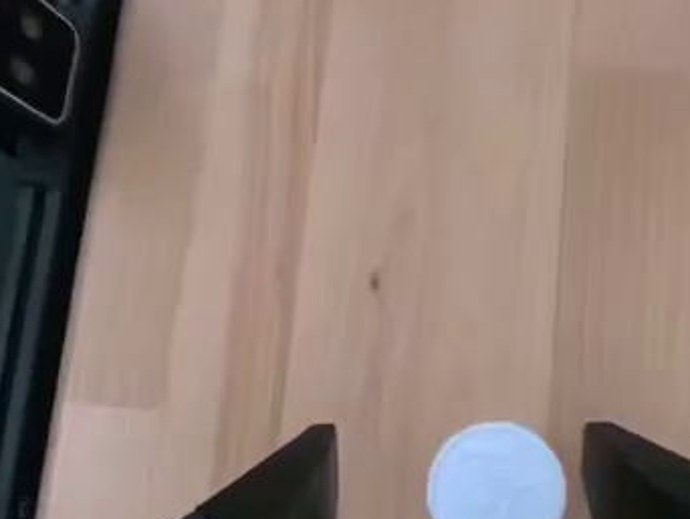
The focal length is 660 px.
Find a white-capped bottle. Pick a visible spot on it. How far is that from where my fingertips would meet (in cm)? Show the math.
Where the fingertips would meet: at (480, 458), depth ≈ 10.9 cm
White-capped bottle: at (497, 491), depth ≈ 15.5 cm
Forward = object depth - fingertip depth = 15.5 - 10.9 = 4.6 cm
Right of the fingertips ≈ 0.8 cm
Down from the fingertips ≈ 1.6 cm
Distance = √(forward² + right² + down²) = √(4.6² + 0.8² + 1.6²) = 4.9 cm
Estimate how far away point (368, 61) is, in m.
0.251
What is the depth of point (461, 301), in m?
0.229
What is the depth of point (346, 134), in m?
0.247
